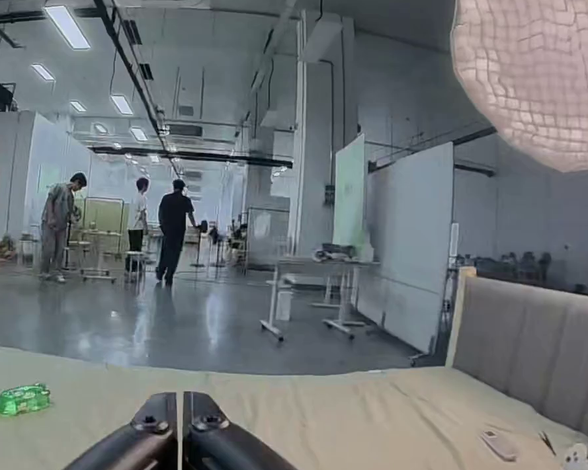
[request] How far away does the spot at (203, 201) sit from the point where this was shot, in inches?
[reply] 301.4 in.
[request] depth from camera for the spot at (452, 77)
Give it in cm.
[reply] 782.2 cm.
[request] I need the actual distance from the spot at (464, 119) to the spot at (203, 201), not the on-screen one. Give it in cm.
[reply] 656.6 cm.
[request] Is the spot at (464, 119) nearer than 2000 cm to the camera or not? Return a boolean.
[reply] True
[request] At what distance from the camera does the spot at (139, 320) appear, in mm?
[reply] 3403 mm.
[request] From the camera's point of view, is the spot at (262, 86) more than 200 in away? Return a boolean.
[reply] True
